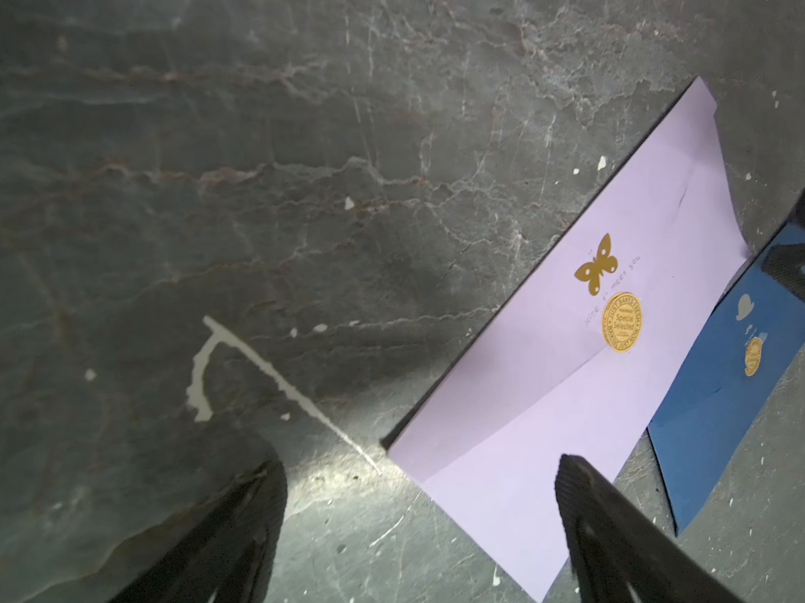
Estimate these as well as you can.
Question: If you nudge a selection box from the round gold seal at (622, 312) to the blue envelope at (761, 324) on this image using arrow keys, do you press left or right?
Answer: Right

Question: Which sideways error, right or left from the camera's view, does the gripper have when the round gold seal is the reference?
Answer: Left

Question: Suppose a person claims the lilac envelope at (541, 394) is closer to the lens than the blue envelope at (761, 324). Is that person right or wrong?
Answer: Right

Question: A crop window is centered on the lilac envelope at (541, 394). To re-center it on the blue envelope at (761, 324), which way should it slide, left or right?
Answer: Right

